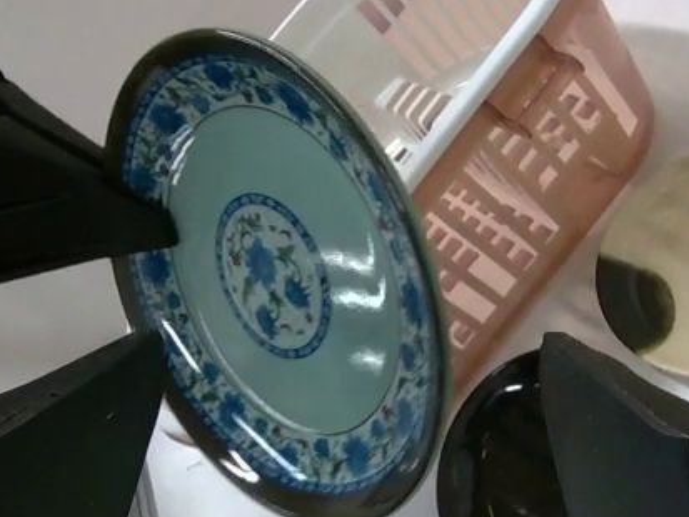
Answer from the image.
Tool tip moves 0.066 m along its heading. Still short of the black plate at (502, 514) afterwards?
Nope

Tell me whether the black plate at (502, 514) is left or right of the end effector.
right

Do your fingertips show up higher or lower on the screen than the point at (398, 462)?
Higher

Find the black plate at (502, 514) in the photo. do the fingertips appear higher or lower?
Higher

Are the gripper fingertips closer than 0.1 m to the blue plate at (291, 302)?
Yep

